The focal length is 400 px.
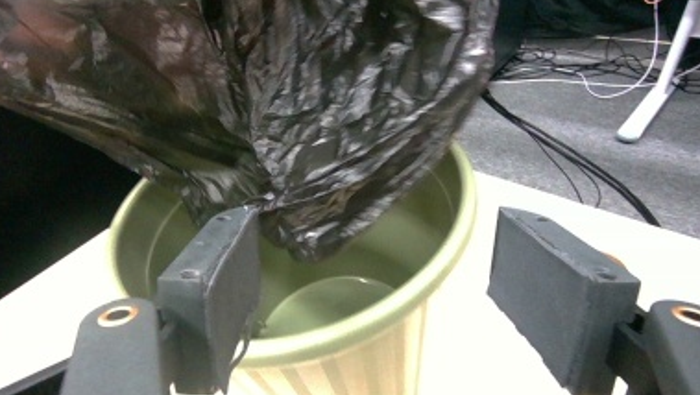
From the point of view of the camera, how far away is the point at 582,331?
7.1 cm

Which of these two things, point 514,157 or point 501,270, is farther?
point 514,157

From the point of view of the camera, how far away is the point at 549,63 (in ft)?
6.75

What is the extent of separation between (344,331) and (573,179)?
1461mm

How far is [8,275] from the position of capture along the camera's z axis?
2.182ft

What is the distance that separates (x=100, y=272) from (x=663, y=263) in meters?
0.63

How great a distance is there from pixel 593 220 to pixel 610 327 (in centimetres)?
43.6

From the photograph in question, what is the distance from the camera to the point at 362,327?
0.590 ft

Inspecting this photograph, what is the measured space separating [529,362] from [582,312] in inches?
12.30

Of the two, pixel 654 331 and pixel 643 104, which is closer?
pixel 654 331

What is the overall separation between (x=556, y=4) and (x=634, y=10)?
0.32m

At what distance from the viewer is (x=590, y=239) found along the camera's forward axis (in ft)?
1.40

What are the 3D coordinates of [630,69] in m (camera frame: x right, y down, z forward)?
(1.308, -0.598, 1.900)

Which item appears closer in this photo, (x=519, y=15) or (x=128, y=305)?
(x=128, y=305)

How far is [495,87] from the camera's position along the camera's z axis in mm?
1963

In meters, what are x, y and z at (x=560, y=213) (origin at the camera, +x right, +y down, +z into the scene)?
(0.239, 0.018, 0.459)

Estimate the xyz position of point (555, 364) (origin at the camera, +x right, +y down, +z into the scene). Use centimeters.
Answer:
(4.0, 3.3, 7.8)

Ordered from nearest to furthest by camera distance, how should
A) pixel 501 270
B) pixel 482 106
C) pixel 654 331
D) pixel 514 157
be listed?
pixel 654 331, pixel 501 270, pixel 514 157, pixel 482 106

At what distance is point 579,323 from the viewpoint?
7.2 cm

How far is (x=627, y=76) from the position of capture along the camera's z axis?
73.30 inches

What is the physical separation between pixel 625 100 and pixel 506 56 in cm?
56.0

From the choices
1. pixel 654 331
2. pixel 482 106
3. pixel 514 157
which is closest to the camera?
pixel 654 331

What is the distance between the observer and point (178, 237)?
29.1cm
